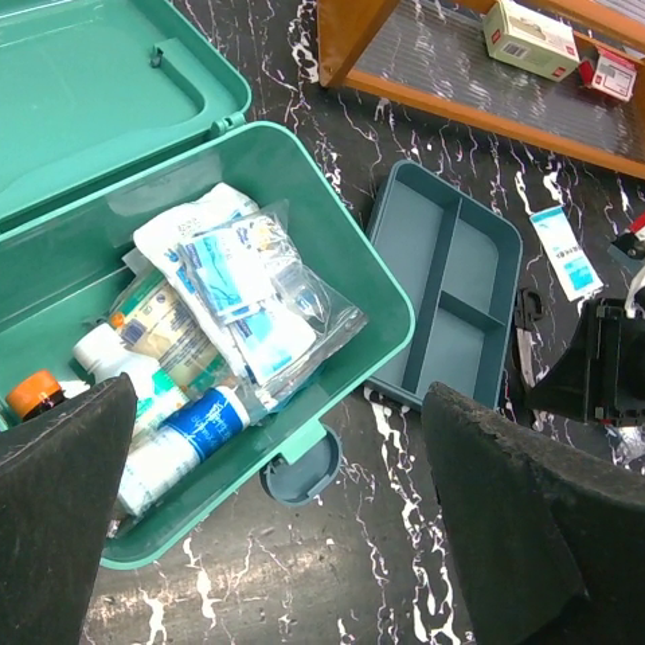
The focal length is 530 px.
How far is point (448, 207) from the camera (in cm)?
51.0
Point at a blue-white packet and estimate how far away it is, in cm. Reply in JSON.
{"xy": [574, 269], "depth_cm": 57.2}
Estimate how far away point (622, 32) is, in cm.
43.1
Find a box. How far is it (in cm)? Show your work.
Pixel: (526, 39)
Edge pixels: (484, 22), (579, 61)
Size in pixels = sqrt((579 - 484)^2 + (61 - 22)^2) = 103 px
Real size ≈ 12.3 cm
Depth = focal length * real size / size in pixels = 530 * 12.3 / 103 = 63.3 cm
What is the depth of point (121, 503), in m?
0.274
